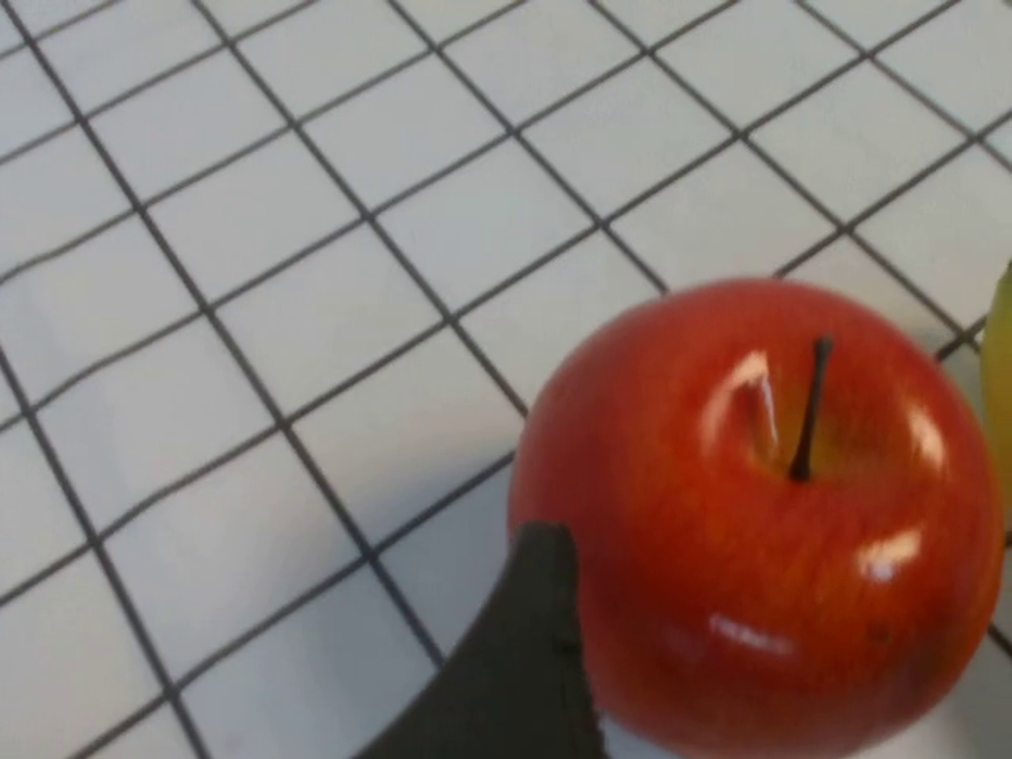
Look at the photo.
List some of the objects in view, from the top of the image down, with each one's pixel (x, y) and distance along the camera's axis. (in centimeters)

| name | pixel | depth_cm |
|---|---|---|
| yellow fruit | [996, 343] | 20.1 |
| red apple | [785, 519] | 13.8 |

